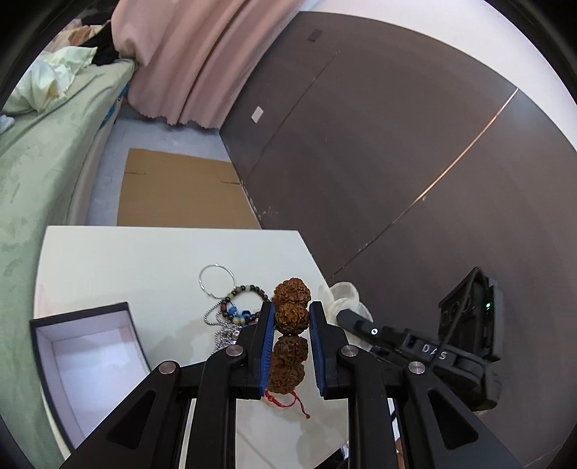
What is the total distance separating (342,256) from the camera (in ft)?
2.525

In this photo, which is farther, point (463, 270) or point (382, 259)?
point (382, 259)

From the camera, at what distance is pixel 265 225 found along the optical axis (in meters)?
1.082

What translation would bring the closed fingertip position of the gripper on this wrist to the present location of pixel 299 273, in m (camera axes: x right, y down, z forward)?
(0.016, 0.002, 0.237)

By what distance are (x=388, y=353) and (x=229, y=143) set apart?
1547mm

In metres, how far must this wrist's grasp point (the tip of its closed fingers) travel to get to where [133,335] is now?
0.144

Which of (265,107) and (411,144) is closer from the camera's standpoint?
(411,144)

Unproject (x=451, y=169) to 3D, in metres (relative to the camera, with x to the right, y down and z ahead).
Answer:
(0.456, -0.232, 0.475)

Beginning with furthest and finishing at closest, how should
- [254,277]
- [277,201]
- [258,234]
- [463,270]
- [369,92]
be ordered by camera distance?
[277,201] > [369,92] > [463,270] > [258,234] > [254,277]

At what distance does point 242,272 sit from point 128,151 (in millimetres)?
1131

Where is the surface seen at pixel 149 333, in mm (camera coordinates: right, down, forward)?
(-145, 86, 185)

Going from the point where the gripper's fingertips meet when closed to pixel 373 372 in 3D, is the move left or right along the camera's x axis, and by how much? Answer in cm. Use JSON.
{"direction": "right", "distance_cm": 3.0}

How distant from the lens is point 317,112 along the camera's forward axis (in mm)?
815

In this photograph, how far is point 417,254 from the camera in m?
0.574

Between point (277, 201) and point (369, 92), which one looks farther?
point (277, 201)

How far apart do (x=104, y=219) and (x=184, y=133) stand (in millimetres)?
947

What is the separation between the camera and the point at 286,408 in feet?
0.698

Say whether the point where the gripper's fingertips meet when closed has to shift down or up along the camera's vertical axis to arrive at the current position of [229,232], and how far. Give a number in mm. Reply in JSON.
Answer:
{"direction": "up", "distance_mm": 63}

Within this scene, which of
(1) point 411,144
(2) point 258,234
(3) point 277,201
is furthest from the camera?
(3) point 277,201

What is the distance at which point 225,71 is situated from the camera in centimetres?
102.3

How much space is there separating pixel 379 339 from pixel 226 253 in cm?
23.2

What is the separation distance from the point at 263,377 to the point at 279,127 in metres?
1.134

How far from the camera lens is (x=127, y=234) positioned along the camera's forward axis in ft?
0.755

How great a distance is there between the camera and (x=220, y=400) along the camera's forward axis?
0.053 m

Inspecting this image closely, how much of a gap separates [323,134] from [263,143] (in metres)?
0.411

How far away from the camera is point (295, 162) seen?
922mm

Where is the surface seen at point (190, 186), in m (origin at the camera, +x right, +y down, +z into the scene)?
(-0.496, -0.323, 0.999)
